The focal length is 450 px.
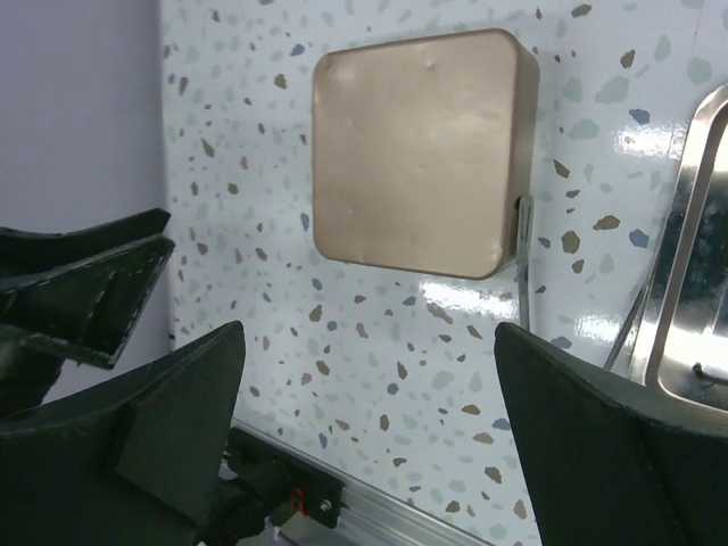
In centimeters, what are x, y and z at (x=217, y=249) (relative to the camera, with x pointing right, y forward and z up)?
(-20.9, 60.2, 4.1)

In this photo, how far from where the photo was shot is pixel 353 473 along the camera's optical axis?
546 millimetres

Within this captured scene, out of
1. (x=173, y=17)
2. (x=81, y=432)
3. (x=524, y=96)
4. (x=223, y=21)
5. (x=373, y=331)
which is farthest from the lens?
(x=173, y=17)

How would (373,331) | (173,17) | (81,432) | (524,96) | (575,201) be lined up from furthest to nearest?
(173,17), (373,331), (575,201), (524,96), (81,432)

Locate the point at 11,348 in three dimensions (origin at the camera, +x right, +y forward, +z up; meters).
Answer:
(-0.221, 0.270, -0.042)

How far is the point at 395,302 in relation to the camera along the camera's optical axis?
470 millimetres

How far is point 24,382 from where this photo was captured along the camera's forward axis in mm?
286

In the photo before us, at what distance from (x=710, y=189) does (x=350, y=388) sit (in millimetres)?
388

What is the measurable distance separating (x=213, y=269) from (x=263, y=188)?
149 mm

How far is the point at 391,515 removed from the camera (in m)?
0.523

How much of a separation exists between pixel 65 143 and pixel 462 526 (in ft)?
2.170

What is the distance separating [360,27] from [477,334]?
32.0cm

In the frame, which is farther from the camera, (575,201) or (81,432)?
(575,201)

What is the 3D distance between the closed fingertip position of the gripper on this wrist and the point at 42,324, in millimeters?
214

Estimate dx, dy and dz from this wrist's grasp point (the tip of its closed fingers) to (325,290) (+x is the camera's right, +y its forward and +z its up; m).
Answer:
(-0.053, 0.367, 0.006)

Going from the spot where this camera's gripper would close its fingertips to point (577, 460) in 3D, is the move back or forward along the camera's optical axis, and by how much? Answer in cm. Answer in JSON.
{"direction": "back", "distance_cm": 5.9}

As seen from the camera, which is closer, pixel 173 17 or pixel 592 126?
pixel 592 126

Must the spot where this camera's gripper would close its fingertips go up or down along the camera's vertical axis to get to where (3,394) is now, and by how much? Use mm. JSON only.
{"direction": "down", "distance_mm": 54}

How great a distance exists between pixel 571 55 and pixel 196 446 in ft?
1.239

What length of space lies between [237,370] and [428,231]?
24.9 cm

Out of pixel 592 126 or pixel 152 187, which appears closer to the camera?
pixel 592 126

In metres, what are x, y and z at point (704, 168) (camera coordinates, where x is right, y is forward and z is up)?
(0.234, 0.312, 0.078)

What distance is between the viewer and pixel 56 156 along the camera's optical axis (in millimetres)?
558

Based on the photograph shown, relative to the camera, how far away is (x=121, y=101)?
61.1cm

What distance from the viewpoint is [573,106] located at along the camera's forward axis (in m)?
0.351

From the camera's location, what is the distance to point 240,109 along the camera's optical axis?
1.757ft

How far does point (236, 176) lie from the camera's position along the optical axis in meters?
0.559
